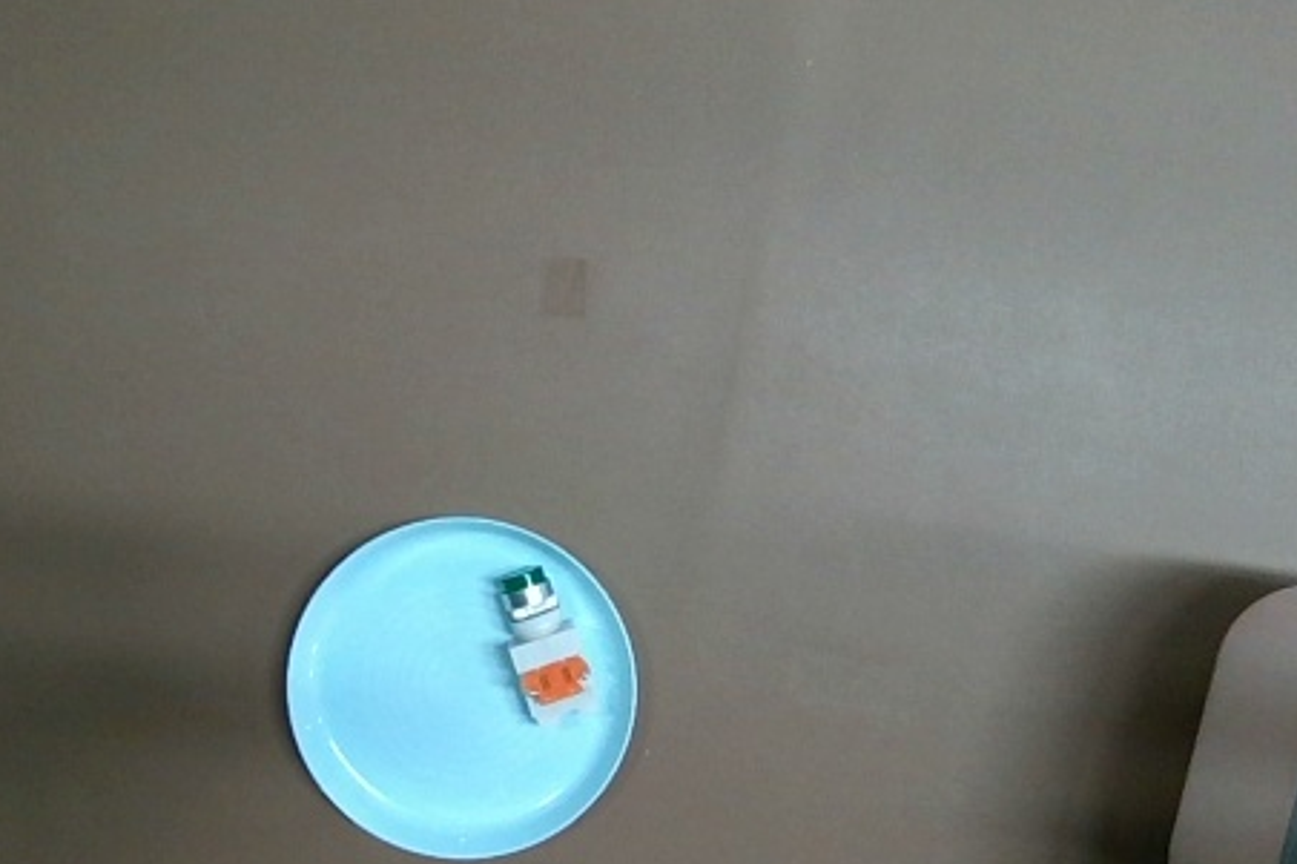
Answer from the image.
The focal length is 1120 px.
How wide must the gripper open to fit around the light blue plate at (x=420, y=742)?
(A) 82.4 cm
(B) 18.4 cm
(C) 39.0 cm
(D) 174.1 cm
-> B
